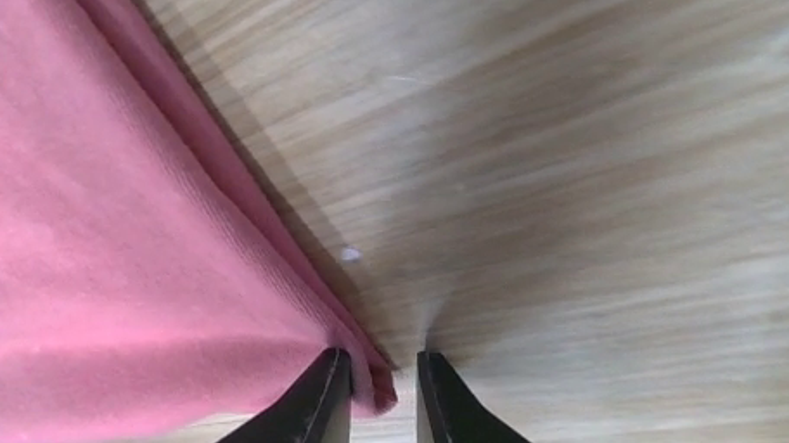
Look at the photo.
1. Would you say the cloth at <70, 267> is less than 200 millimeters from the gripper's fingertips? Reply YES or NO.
YES.
